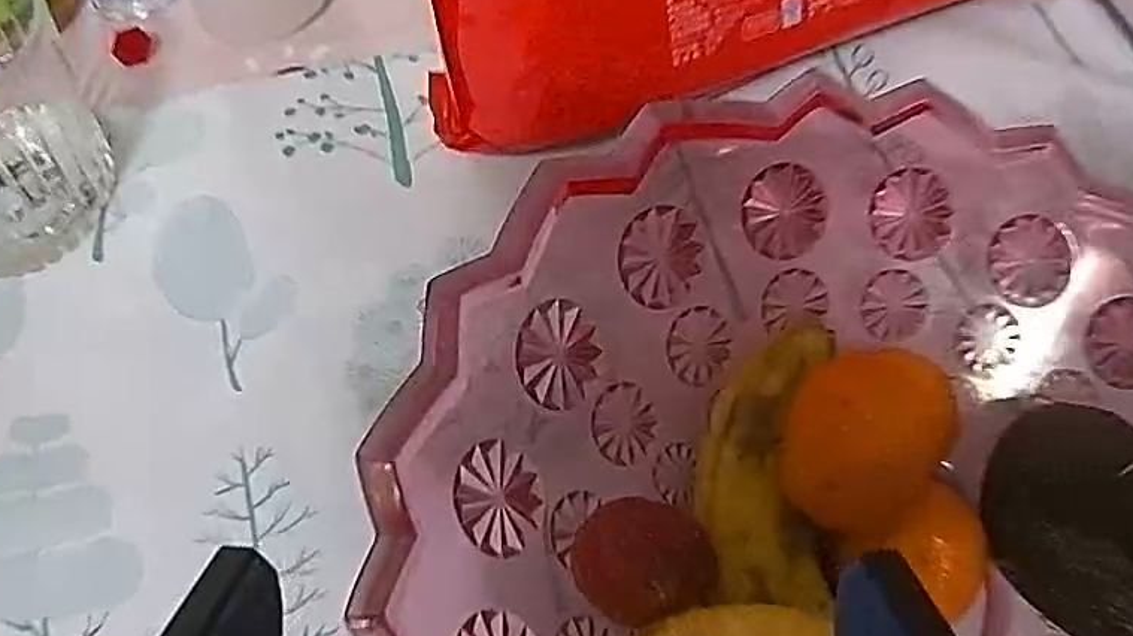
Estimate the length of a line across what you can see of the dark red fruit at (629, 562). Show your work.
Actual span ~ 3.5 cm
Opposite edges: (574, 584), (705, 533)
Apparent span = sqrt((705 - 574)**2 + (584 - 533)**2) = 141 px
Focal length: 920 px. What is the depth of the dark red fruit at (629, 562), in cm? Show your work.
Distance from the camera = focal length * actual span / apparent span = 920 * 3.5 / 141 = 22.8 cm
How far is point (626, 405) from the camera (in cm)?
25.8
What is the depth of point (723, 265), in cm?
27.0
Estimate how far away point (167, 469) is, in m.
0.270
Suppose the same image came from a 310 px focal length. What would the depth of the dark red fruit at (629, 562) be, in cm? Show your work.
Distance from the camera = focal length * actual span / apparent span = 310 * 3.5 / 141 = 7.7 cm
